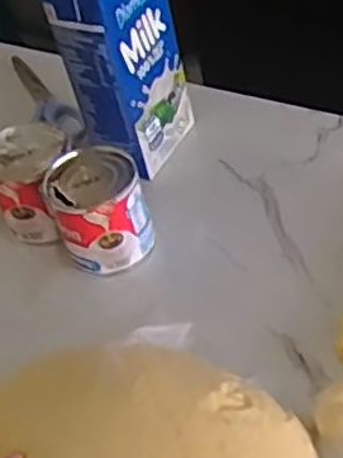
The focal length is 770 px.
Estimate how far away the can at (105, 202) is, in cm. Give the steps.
Edges: (78, 148), (121, 271)
Physical span ≈ 10.6 cm
Span in the image = √((121 - 78)² + (271 - 148)²) = 130 px
Distance from the camera = focal length · physical span / span in the image = 770 · 10.6 / 130 = 62.8 cm
